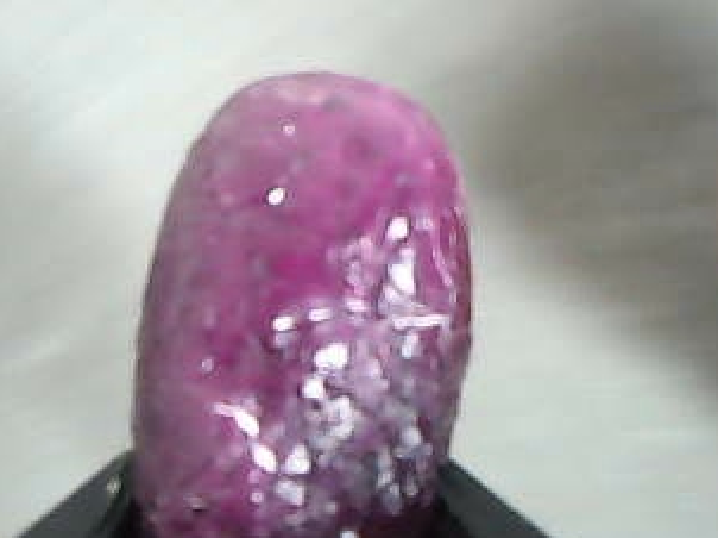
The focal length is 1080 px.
If I drew a straight line from the point at 552,320 to the purple skin seen at 307,336, how long would it be?
Somewhere around 25.1 cm.
what depth is the point at 533,453 at
I'd estimate 32.6 cm.
Does the camera see the point at 552,320 at a greater distance than the purple skin seen at 307,336? Yes or no?
Yes.
Is the point at 545,498 less than 63 cm out from the lens? Yes or no?
Yes.
What's nearer the camera in this picture, the point at 528,101 or the point at 8,355?
The point at 8,355, by the look of it.
